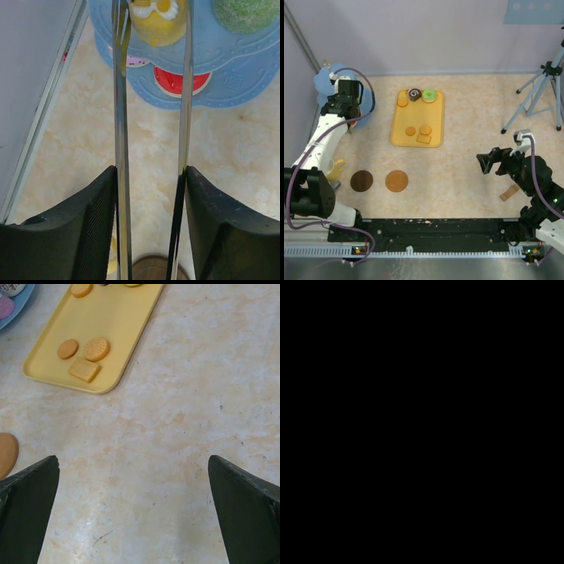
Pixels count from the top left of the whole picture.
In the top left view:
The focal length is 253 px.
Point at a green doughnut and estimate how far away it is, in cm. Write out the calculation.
Location: (247, 11)
Endpoints: (215, 17), (277, 17)
Size in pixels = 277 - 215 = 62 px
Actual size ≈ 4.5 cm
Distance from the camera = focal length * actual size / size in pixels = 253 * 4.5 / 62 = 18.4 cm
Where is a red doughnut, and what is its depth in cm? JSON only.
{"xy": [174, 81], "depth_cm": 27.9}
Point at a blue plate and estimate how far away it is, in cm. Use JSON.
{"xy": [249, 64], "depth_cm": 28.7}
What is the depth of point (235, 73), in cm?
29.1
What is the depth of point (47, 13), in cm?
35.9
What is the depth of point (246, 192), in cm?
30.1
